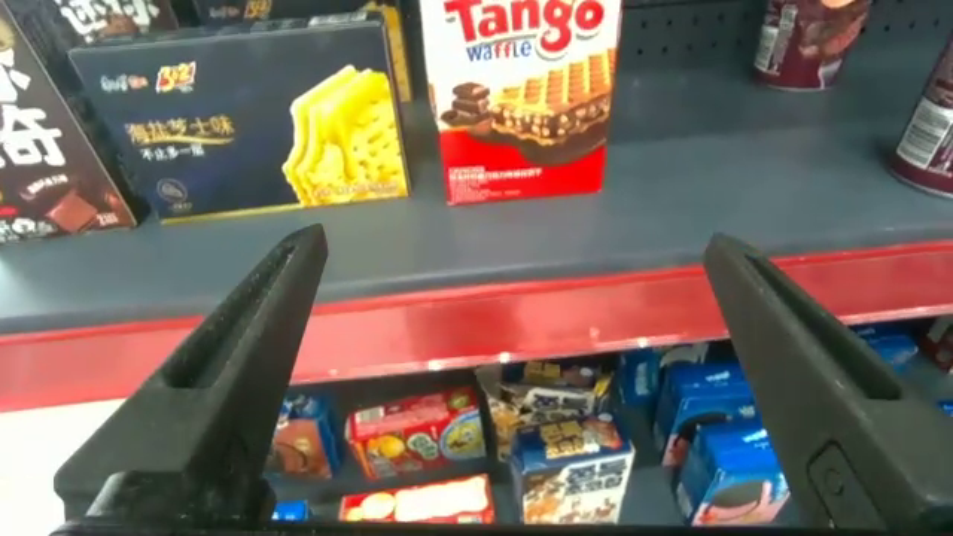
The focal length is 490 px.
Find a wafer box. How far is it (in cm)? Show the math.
Location: (520, 91)
Opposite edges: (432, 102), (611, 102)
Size in pixels = 611 - 432 = 179 px
Real size: about 9.5 cm
Depth = focal length * real size / size in pixels = 490 * 9.5 / 179 = 26.0 cm
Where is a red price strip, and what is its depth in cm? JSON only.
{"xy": [492, 322], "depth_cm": 25.0}
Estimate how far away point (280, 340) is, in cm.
9.9
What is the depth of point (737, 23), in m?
0.462
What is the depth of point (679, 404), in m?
0.525
